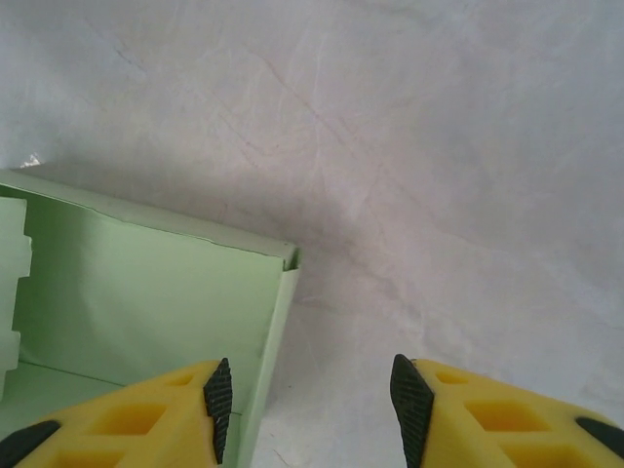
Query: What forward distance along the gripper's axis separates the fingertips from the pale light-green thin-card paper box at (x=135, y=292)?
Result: 9.4 cm
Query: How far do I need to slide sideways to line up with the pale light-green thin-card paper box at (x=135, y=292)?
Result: 9.0 cm left
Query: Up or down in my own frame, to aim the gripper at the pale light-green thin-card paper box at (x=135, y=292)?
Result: down
